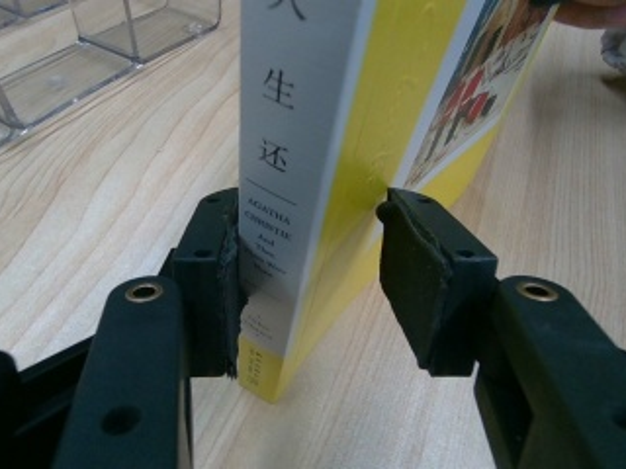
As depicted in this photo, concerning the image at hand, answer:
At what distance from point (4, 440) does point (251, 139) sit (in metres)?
0.06

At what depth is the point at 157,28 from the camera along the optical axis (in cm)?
28.0

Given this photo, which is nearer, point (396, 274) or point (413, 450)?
point (396, 274)

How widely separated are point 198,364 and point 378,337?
0.294ft

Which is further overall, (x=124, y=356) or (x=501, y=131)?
(x=501, y=131)

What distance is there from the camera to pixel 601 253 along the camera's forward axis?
0.650ft

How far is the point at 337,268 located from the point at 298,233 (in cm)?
2.6

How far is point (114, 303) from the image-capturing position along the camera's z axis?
68 millimetres

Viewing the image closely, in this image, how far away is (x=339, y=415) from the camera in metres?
0.14

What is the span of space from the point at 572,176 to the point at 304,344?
18.8 cm

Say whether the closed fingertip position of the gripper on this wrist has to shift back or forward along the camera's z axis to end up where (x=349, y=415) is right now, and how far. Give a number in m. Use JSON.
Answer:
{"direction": "forward", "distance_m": 0.025}

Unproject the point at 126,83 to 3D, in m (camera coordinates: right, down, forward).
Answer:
(-0.107, -0.087, 0.236)

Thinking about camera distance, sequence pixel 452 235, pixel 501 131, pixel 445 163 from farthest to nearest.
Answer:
1. pixel 501 131
2. pixel 445 163
3. pixel 452 235

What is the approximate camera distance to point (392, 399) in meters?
0.14

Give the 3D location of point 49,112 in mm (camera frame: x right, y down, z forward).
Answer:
(-135, -63, 209)

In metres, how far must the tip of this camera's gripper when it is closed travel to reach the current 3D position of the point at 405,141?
0.03

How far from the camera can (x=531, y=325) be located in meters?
0.07

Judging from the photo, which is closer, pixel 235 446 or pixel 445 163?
pixel 235 446

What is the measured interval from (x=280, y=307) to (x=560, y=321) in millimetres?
53

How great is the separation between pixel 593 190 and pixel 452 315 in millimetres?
194

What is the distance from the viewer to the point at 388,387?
145mm

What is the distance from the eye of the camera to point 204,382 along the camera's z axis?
137 millimetres

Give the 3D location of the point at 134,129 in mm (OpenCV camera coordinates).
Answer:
(-92, -54, 211)

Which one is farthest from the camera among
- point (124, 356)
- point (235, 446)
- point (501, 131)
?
point (501, 131)

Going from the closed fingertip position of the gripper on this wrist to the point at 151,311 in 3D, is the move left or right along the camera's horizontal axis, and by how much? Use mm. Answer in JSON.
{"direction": "left", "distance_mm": 29}

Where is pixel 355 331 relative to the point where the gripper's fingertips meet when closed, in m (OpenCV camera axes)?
(0.013, 0.033, 0.045)

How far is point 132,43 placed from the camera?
0.23 metres
